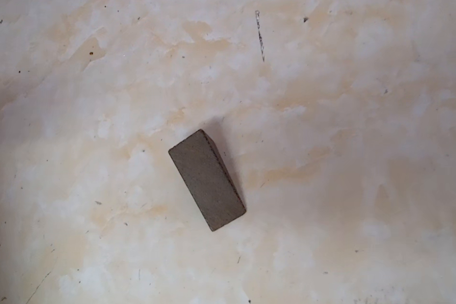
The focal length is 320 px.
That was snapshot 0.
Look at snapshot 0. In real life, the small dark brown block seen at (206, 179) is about 0.064 metres long.
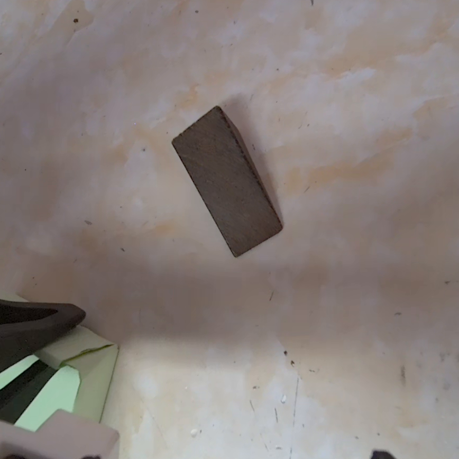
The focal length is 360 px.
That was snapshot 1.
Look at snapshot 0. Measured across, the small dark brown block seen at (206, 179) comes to 0.031 metres.
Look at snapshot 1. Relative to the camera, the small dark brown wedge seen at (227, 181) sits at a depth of 0.178 metres.
